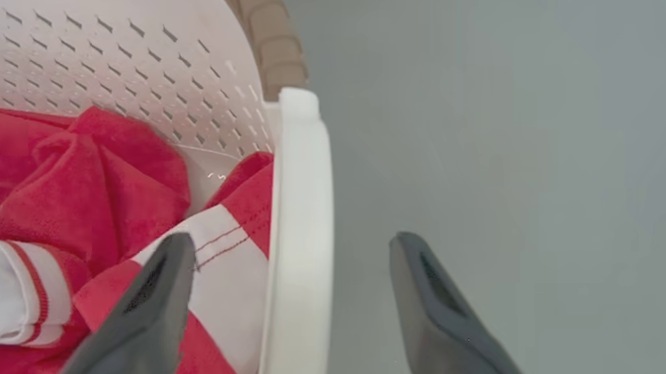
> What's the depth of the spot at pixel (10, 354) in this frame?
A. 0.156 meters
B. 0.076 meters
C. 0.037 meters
A
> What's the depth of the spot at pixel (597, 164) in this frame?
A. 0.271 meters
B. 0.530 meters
A
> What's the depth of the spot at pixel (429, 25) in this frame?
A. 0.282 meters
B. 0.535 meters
A
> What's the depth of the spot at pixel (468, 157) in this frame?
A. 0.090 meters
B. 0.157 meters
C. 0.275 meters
C
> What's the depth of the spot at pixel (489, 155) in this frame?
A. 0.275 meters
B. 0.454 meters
A
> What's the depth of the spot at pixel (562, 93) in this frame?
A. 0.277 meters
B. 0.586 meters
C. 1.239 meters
A
